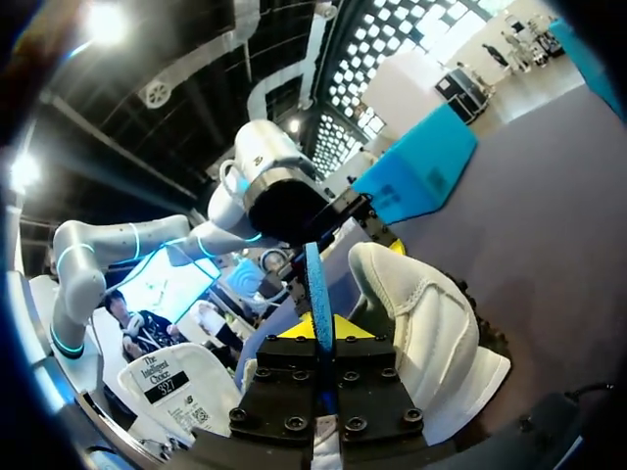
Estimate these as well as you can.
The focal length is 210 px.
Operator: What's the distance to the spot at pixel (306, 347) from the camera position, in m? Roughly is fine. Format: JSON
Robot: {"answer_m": 0.08}
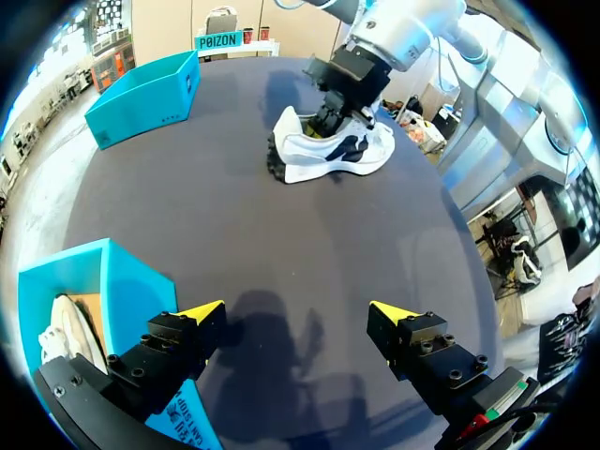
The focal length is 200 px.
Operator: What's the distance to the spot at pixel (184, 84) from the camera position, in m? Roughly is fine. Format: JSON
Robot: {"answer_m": 0.33}
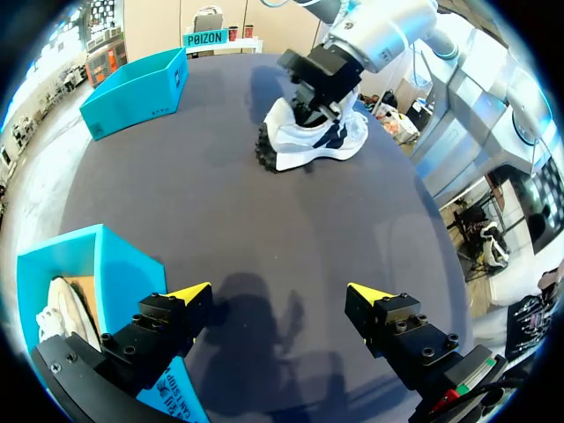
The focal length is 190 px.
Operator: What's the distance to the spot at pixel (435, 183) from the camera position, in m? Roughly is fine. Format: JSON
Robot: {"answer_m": 0.61}
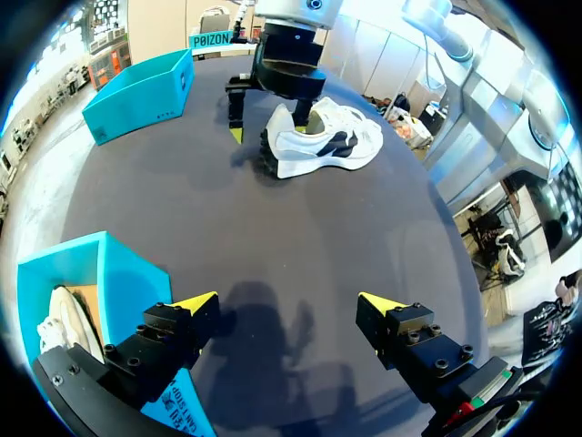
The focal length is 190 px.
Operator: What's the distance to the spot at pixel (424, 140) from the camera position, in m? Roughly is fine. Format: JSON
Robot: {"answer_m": 1.78}
